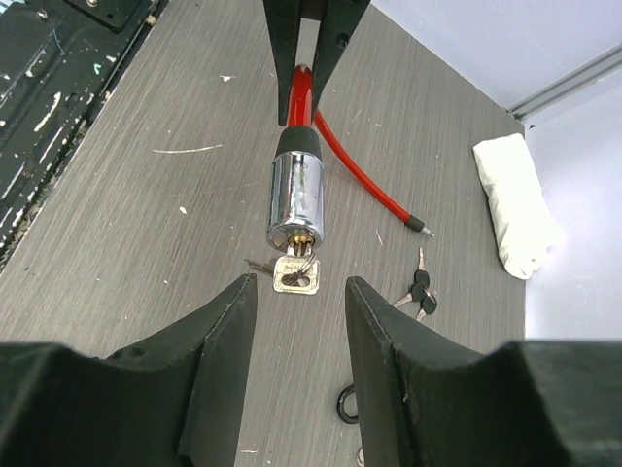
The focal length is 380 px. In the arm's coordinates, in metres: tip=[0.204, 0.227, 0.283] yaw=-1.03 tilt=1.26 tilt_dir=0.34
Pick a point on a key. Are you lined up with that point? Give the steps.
Key: pixel (296, 275)
Where the gripper would land if lowered straight down: (300, 283)
Gap right in the image ≈ -0.001 m
Gap up in the image ≈ 0.003 m
Image right, in the arm's axes = (cos(yaw), sin(yaw)) = (cos(-1.03), sin(-1.03)) = (0.515, -0.857)
Image up, in the arm's axes = (-sin(yaw), cos(yaw)) = (0.857, 0.515)
Move = gap right × image right + gap up × image up = -0.001 × (0.515, -0.857) + 0.003 × (0.857, 0.515) = (0.002, 0.002) m
Goal = tip + move = (0.204, 0.227) + (0.002, 0.002) = (0.206, 0.229) m
Distance to move = √(0.002² + 0.002²) = 0.003 m
Lined up (within 0.02 m)? 0.003 < 0.02, so yes
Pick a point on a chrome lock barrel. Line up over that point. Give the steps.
Chrome lock barrel: pixel (296, 199)
Where the gripper would land if lowered straight down: (300, 283)
Gap right in the image ≈ -0.003 m
Gap up in the image ≈ 0.034 m
Image right, in the arm's axes = (cos(yaw), sin(yaw)) = (cos(-1.03), sin(-1.03)) = (0.515, -0.857)
Image up, in the arm's axes = (-sin(yaw), cos(yaw)) = (0.857, 0.515)
Move = gap right × image right + gap up × image up = -0.003 × (0.515, -0.857) + 0.034 × (0.857, 0.515) = (0.028, 0.020) m
Goal = tip + move = (0.204, 0.227) + (0.028, 0.020) = (0.232, 0.247) m
Distance to move = √(0.028² + 0.020²) = 0.034 m
Lined up before the move (within 0.02 m)? 0.034 ≥ 0.02, so no
